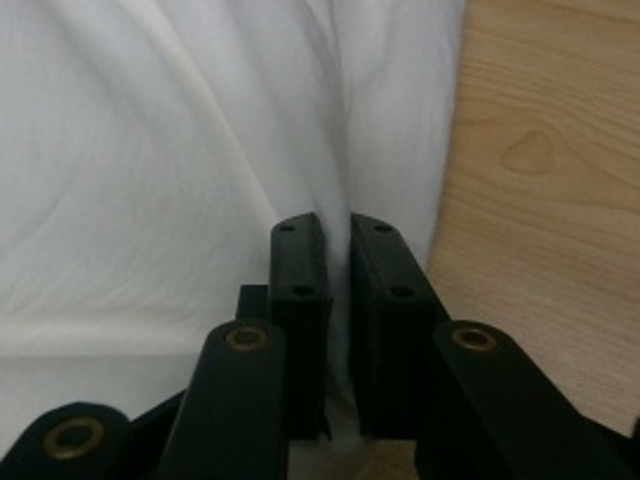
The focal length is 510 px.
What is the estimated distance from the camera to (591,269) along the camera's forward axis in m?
0.121

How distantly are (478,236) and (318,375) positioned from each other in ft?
0.210

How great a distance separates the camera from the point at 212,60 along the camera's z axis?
11.5cm

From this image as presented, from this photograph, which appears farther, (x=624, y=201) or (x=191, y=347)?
(x=624, y=201)

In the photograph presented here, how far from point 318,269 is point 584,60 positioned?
113 millimetres

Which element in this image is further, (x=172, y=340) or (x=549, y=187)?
(x=549, y=187)

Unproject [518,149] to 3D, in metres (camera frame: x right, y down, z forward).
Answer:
(0.050, -0.023, 0.134)

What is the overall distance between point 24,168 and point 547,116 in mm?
130

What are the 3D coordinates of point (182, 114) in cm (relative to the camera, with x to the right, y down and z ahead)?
(-3.1, -2.8, 11.1)

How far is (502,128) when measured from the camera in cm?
13.7

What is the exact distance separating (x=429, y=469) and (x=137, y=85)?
10.0cm

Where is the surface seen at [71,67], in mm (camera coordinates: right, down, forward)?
(-62, -43, 123)

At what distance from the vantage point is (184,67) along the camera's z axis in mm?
116

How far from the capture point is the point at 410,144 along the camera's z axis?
109 millimetres

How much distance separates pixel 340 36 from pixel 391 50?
13mm

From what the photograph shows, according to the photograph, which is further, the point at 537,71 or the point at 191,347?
the point at 537,71

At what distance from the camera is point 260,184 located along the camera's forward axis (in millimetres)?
101

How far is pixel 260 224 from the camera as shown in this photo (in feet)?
0.327

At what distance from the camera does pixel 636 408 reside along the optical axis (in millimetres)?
108

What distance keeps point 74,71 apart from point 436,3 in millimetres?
96

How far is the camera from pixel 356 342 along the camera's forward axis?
8.4 centimetres
